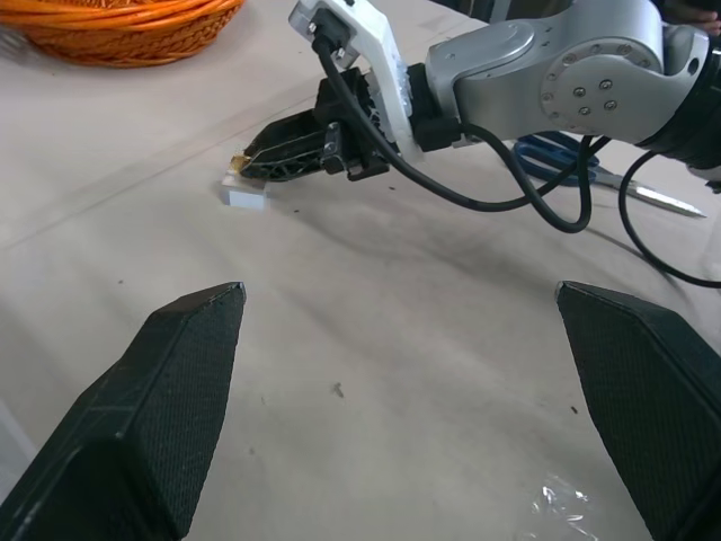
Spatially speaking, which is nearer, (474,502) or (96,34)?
(474,502)

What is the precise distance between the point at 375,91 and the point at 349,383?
6.05 inches

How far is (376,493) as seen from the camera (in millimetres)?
200

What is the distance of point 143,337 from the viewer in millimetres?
70

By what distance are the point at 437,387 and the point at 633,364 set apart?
0.17m

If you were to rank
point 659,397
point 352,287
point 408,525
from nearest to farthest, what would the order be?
point 659,397, point 408,525, point 352,287

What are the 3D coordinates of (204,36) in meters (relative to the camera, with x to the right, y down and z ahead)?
(-0.143, -0.213, 0.408)

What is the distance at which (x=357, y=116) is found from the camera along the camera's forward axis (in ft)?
0.73

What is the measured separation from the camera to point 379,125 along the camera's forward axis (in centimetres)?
24.8

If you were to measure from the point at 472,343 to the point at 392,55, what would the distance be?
16.3 centimetres

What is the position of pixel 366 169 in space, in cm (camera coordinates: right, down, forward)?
(0.4, -5.9, 26.6)

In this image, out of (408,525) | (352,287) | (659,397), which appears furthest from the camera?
(352,287)

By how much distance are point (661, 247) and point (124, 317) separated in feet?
1.22

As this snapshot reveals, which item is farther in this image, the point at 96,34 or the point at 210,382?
the point at 96,34

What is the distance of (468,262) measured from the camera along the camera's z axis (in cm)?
30.3

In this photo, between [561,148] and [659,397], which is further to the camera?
[561,148]

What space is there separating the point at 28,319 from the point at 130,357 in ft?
0.73

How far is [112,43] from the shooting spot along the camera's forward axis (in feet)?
1.21

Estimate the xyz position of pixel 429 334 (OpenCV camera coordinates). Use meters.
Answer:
(0.040, 0.038, 0.261)

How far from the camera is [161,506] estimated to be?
0.06 m

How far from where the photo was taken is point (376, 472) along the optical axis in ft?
0.68

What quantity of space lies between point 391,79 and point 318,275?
0.12 meters

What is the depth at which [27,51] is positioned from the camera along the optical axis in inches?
15.41
